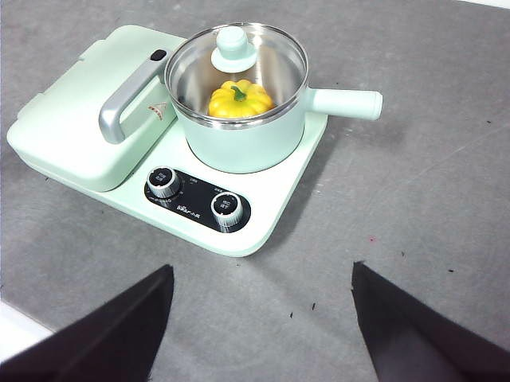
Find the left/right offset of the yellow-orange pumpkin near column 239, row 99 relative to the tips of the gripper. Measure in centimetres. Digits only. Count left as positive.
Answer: 2.6
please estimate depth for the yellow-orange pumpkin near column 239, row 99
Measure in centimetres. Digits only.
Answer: 42.0
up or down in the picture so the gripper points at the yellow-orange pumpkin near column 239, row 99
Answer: up
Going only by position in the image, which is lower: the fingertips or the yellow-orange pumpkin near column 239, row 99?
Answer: the fingertips
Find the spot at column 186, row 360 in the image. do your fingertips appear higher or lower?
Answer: higher
